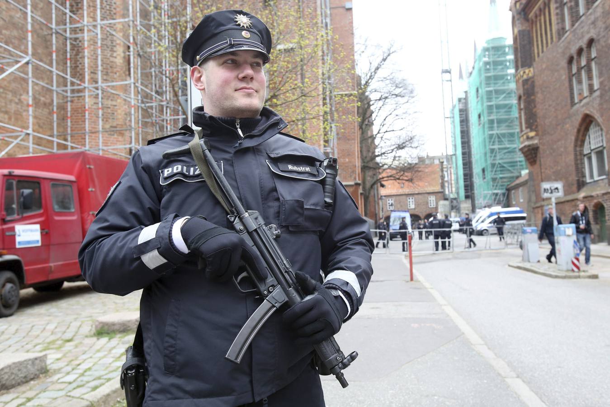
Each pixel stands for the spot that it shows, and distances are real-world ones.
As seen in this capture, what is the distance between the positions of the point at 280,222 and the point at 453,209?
70.5 meters

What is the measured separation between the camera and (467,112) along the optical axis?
75.6m

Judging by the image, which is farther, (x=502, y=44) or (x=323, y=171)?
(x=502, y=44)

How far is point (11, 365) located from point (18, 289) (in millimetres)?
4747

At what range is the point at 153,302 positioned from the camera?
1.80 metres

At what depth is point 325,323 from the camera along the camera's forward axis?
175cm

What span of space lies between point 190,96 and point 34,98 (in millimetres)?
12082

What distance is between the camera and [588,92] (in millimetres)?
24203

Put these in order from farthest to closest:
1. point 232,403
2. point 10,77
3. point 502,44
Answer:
point 502,44 > point 10,77 > point 232,403

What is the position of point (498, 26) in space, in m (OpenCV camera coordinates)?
(20.67, -18.91, 54.25)

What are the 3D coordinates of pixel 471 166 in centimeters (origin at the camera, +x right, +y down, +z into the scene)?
(2512, -555, 7662)

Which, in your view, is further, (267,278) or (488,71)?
(488,71)

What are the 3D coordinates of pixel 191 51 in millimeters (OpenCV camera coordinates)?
(-473, -636, 2129)

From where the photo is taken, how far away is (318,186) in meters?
2.06

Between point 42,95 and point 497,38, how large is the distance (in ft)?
149

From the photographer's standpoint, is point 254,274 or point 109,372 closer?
point 254,274

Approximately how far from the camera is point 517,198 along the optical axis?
161 ft

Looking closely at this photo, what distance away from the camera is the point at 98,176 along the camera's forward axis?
34.7 feet

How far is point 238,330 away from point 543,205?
107ft

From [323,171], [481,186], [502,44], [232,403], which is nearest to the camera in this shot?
[232,403]

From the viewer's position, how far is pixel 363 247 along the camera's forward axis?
215cm

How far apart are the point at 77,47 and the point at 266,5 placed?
6172mm

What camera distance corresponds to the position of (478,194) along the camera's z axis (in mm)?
67438
